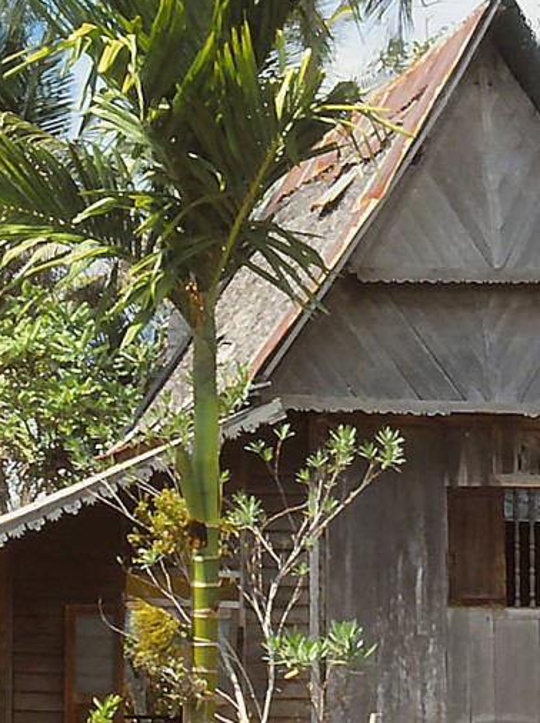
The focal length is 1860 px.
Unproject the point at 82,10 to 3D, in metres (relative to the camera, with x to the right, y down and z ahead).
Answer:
(-1.09, -2.03, 10.82)

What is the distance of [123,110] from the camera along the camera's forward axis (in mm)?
10853

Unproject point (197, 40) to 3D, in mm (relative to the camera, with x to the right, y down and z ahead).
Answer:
(-416, -1854, 10762)

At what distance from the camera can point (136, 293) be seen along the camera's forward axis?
35.4 ft

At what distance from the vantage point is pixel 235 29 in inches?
422

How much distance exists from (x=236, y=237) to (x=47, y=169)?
1.16 meters

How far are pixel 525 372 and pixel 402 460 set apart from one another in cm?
142

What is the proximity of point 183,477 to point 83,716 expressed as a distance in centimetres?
525

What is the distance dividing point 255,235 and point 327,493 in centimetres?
294

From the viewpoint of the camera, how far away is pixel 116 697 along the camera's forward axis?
1185 cm

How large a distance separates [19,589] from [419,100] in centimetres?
532

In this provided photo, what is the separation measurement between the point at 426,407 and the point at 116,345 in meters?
9.80

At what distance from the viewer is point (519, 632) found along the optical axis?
14763mm

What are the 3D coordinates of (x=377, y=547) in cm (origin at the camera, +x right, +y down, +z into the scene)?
(86, 148, 1471)

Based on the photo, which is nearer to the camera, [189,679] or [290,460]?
[189,679]

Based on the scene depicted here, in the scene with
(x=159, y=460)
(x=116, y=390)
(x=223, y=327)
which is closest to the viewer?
(x=159, y=460)

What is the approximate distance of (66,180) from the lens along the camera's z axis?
1093cm

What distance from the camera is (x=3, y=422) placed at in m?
23.0

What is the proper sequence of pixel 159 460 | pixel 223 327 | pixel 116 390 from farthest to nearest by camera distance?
pixel 116 390
pixel 223 327
pixel 159 460

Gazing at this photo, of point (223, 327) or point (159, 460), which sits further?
point (223, 327)

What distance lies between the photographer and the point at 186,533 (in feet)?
36.1

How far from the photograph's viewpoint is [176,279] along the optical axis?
10778mm

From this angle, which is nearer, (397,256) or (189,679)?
(189,679)
